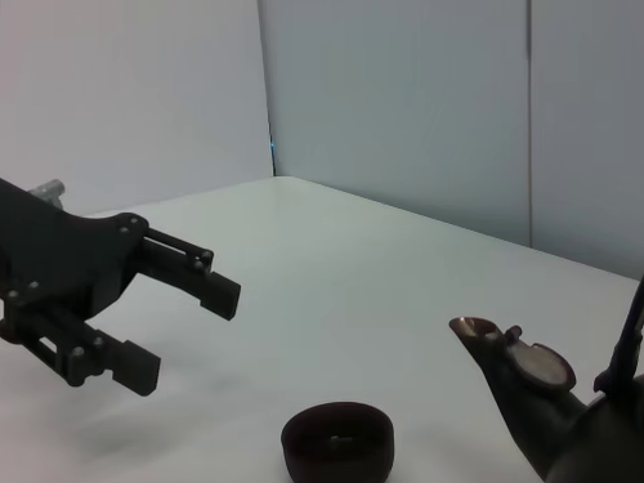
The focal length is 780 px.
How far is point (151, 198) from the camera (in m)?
0.887
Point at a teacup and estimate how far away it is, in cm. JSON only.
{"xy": [340, 447], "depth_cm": 37.1}
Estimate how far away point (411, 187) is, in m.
0.786
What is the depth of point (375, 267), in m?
0.635
